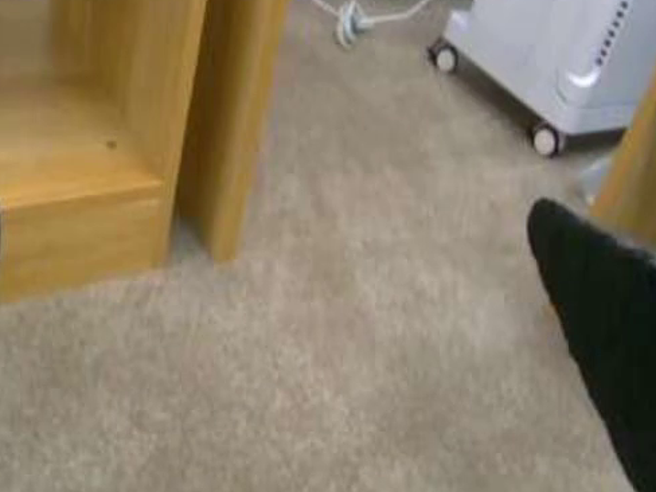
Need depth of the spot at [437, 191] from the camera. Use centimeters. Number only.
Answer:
104.8
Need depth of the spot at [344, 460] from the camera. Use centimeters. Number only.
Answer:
63.6
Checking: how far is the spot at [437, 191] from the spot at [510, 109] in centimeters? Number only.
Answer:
39.9
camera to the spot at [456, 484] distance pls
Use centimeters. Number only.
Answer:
66.6
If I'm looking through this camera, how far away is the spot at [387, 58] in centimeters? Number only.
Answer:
136.1
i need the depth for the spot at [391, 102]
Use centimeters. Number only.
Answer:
122.3
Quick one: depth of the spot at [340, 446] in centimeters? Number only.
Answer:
64.7
